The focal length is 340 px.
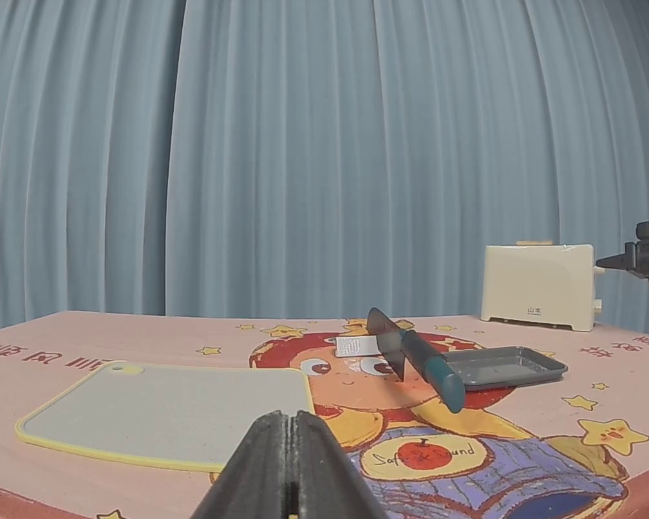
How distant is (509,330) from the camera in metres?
0.594

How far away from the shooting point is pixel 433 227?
4.096 ft

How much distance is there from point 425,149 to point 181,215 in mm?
951

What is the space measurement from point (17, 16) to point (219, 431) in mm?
2106

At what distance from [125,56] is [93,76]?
0.167 m

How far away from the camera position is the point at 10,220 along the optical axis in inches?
41.97

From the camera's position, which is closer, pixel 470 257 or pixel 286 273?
pixel 286 273

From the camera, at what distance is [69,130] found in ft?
3.462

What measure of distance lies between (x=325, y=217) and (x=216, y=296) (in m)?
0.485

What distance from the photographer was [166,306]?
110.2 centimetres

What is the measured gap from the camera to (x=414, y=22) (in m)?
1.235

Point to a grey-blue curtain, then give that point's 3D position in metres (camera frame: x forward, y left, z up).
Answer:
(279, 115), at (1.160, 0.157, 0.527)

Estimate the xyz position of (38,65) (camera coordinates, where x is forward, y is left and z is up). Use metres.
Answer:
(1.034, 1.255, 0.879)

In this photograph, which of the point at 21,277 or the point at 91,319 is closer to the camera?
the point at 91,319

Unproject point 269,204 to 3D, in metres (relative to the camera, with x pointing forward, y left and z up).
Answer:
(1.186, 0.195, 0.198)

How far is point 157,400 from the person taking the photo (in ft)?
0.957

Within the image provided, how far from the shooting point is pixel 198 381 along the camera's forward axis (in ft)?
1.146

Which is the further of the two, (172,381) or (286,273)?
(286,273)
